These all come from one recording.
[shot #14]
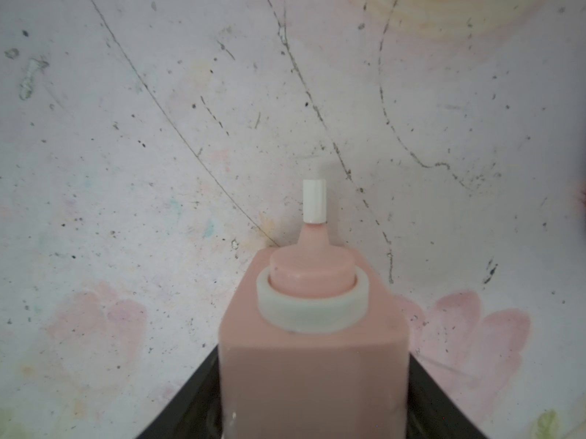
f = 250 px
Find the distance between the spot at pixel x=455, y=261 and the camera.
137 mm
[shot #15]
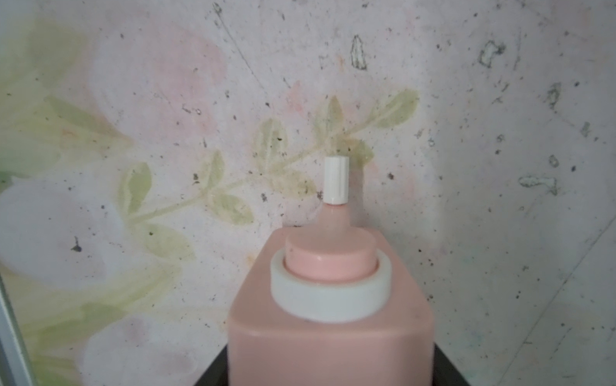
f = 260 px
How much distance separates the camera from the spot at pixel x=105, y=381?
159 mm
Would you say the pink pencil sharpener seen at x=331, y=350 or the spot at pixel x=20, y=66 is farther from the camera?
the spot at pixel x=20, y=66
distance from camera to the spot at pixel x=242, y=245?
141 mm
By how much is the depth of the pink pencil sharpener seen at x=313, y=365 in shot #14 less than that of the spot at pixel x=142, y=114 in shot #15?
71 mm
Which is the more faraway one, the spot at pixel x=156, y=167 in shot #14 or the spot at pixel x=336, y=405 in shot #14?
the spot at pixel x=156, y=167 in shot #14
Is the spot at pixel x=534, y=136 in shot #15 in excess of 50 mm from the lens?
yes
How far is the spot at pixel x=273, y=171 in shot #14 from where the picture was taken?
130 mm
